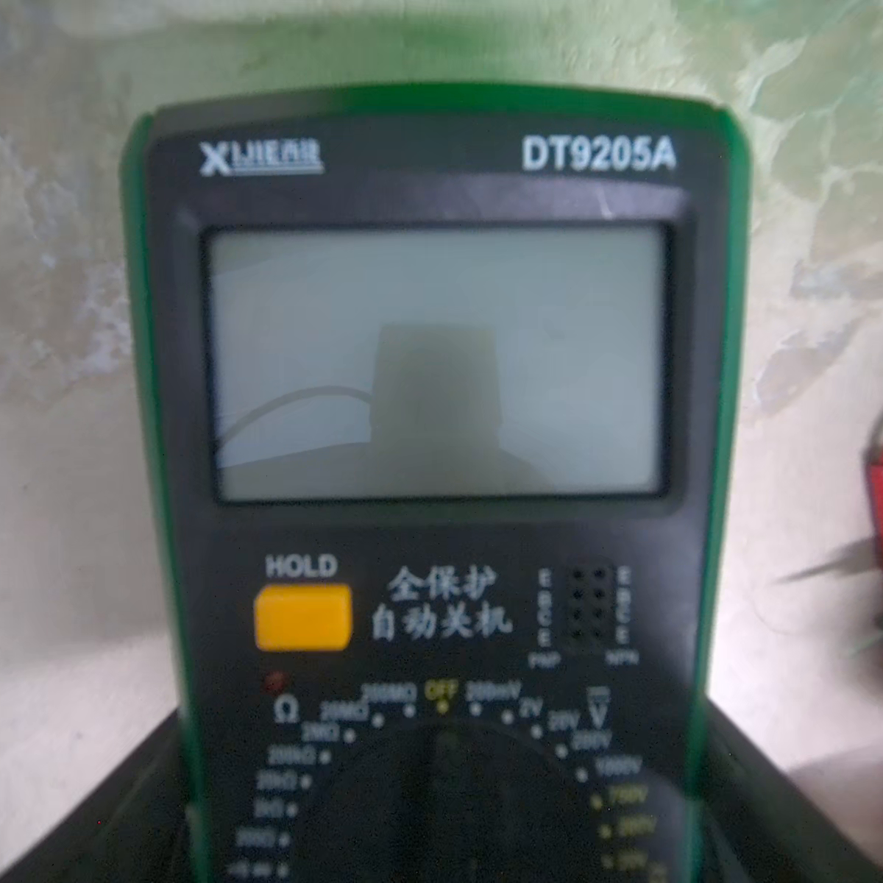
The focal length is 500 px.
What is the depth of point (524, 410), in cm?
6.7
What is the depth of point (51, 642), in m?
0.109
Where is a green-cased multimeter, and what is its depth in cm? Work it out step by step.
Location: (435, 277)
Edges: (152, 483), (726, 483)
Span in pixels = 726 - 152 = 574 px
Actual span: about 7.8 cm
Depth = focal length * actual span / span in pixels = 500 * 7.8 / 574 = 6.8 cm
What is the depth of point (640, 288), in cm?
6.5
